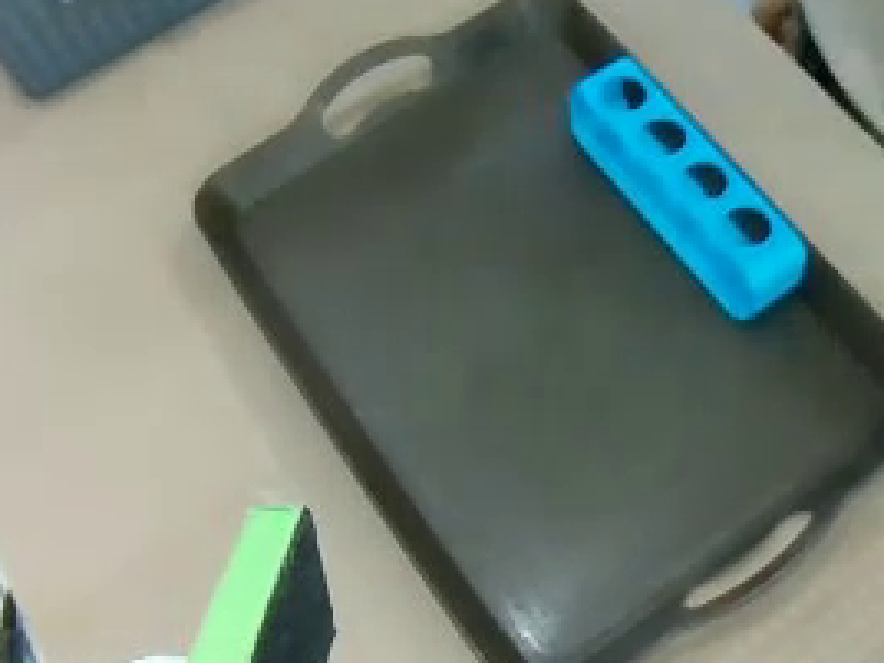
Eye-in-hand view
> What is the depth value of the blue rack in cm? No need to be exact.
67
> What's the span of the blue rack along its longest direction in cm? No need to be exact.
18
> Between the blue rack located at (691, 186) and the black handled tray located at (529, 394), what's the distance in cm? No need to be exact.
15
